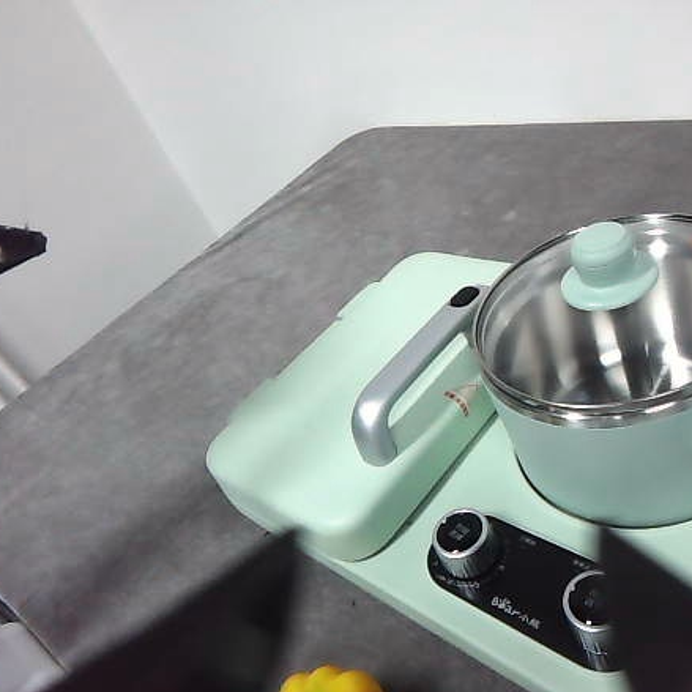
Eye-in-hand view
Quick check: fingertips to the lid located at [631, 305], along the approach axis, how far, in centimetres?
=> About 24.7 cm.
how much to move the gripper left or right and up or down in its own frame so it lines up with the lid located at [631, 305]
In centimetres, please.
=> It's 9.6 cm right and 2.5 cm down.
